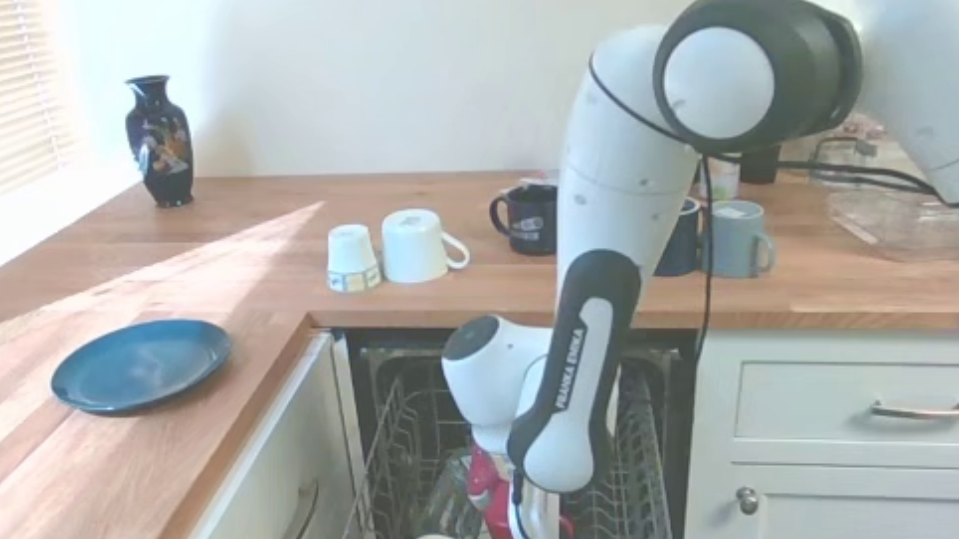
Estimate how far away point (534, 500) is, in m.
0.839
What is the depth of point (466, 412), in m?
0.831
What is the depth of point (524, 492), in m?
0.852
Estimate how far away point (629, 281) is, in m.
0.647
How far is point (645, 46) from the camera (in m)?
0.600
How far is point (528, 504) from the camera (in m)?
0.836
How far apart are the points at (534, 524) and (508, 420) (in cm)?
11.2
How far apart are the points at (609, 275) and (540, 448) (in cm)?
18.2
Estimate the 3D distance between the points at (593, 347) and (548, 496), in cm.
28.5
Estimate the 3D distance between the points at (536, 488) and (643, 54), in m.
0.478
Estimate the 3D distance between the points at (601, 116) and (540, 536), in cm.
45.1
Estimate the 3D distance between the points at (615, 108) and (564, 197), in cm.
10.0
